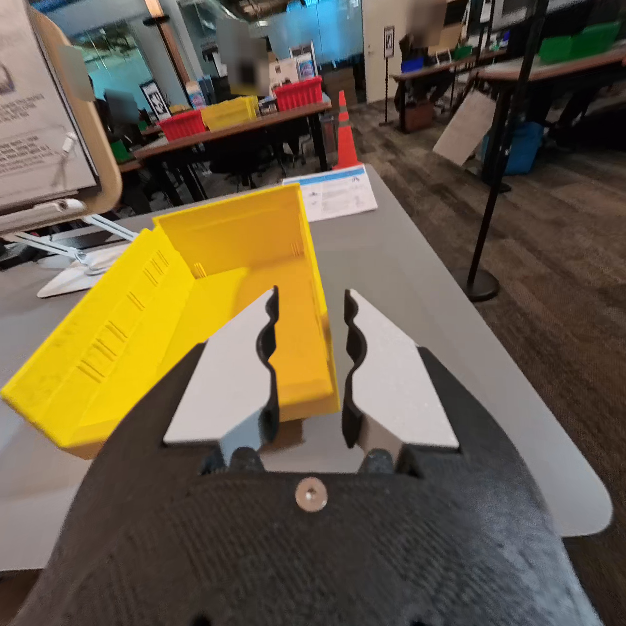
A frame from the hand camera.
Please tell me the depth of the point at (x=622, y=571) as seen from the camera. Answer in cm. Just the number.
58.6
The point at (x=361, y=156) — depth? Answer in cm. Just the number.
335.0
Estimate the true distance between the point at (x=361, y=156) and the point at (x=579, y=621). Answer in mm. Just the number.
3936
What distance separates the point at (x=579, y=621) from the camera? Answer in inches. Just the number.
1.5
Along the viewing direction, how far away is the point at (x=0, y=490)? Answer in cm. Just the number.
22.9
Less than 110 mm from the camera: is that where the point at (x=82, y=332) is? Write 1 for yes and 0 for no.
0
